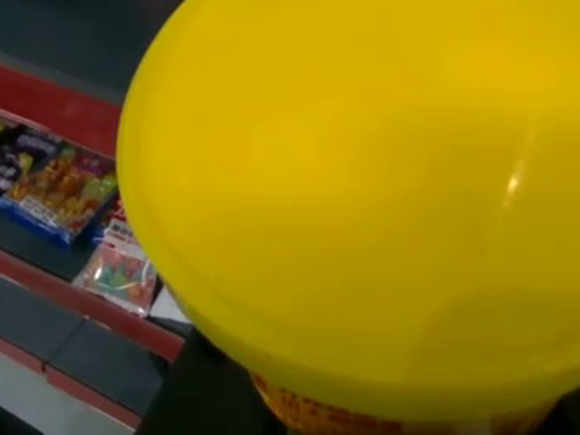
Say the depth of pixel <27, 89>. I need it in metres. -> The distance between the lens and pixel <27, 89> is 0.429 metres.
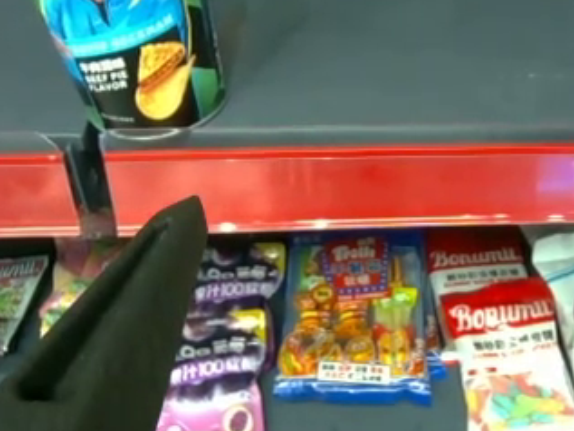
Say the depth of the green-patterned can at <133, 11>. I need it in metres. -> The distance between the lens and the green-patterned can at <133, 11> is 0.245 metres.
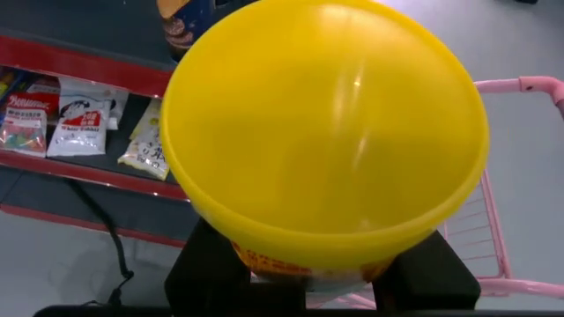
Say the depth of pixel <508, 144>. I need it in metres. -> The distance between the lens and pixel <508, 144> is 1.763 metres.
